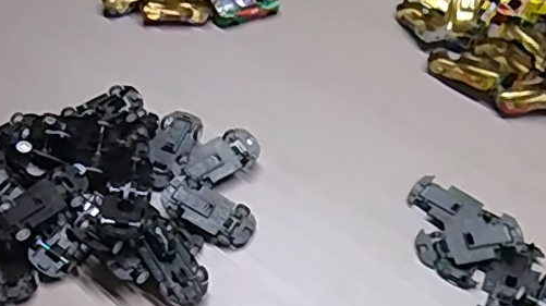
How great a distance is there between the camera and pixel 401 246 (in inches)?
16.01

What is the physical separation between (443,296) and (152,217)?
0.626 feet

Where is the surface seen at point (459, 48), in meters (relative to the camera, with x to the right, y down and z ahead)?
(0.161, -0.090, 0.552)

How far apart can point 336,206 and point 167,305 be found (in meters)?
0.14

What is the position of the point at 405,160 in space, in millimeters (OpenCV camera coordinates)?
(99, 6, 465)

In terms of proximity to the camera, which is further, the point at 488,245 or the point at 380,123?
the point at 380,123

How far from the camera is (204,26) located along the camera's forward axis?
56.6 cm

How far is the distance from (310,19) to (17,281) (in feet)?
1.17

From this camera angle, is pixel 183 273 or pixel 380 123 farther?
pixel 380 123

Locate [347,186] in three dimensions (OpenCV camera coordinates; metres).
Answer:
(0.053, 0.025, 0.442)

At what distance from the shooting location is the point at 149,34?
0.56 metres

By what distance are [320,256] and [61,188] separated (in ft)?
0.58

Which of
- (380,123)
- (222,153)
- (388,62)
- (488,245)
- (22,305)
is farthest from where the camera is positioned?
(388,62)

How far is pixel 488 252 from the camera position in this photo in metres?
0.40

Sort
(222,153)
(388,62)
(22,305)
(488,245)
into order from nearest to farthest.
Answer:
1. (22,305)
2. (488,245)
3. (222,153)
4. (388,62)

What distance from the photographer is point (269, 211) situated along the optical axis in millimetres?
419

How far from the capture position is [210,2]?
1.884ft

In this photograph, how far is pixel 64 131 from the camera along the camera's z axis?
1.374 feet

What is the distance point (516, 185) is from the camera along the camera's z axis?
0.46 meters

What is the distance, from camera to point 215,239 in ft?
1.31

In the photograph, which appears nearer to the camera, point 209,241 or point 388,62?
point 209,241

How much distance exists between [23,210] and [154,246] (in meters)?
0.09
